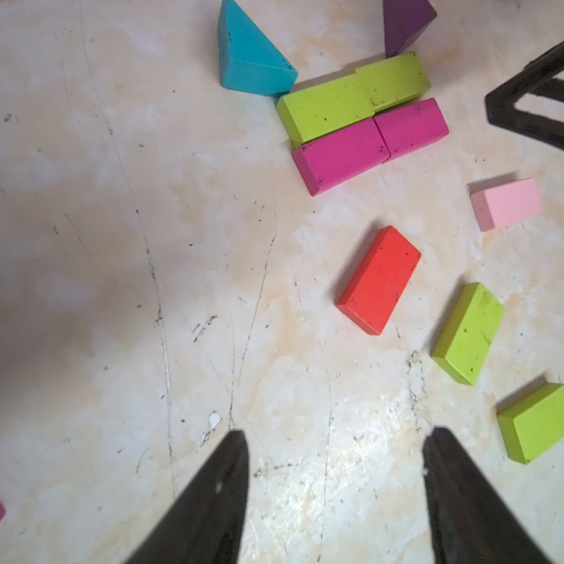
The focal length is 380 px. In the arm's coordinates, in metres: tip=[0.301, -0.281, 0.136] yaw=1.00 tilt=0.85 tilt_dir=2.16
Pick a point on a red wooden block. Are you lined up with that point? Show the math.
Red wooden block: pixel (369, 299)
Going straight down, the gripper lands at: (242, 401)
Error right in the picture ≈ 0.071 m
Error up in the picture ≈ 0.051 m
Picture right, in the arm's axes = (cos(yaw), sin(yaw)) = (cos(1.00), sin(1.00)) = (0.540, 0.841)
Picture up, in the arm's axes = (-sin(yaw), cos(yaw)) = (-0.841, 0.540)
Move = error right × picture right + error up × picture up = 0.071 × (0.540, 0.841) + 0.051 × (-0.841, 0.540) = (-0.005, 0.087) m
Target = tip + move = (0.301, -0.281) + (-0.005, 0.087) = (0.296, -0.194) m
Distance to move = √((-0.005)² + 0.087²) = 0.087 m
Lined up (within 0.02 m)? 0.087 ≥ 0.02, so no
